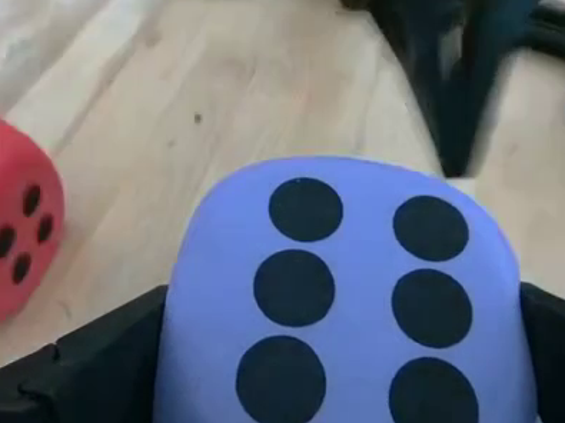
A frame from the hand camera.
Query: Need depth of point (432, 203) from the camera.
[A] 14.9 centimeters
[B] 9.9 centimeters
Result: [B] 9.9 centimeters
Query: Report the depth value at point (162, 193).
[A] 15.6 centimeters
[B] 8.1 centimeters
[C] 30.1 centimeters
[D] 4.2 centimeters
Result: [C] 30.1 centimeters
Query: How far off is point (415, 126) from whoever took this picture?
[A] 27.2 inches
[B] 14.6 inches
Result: [B] 14.6 inches
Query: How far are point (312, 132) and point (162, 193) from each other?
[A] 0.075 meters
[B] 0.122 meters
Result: [B] 0.122 meters
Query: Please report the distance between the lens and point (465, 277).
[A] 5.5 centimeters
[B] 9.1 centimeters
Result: [B] 9.1 centimeters
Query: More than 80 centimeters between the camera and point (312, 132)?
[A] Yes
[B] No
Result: [B] No
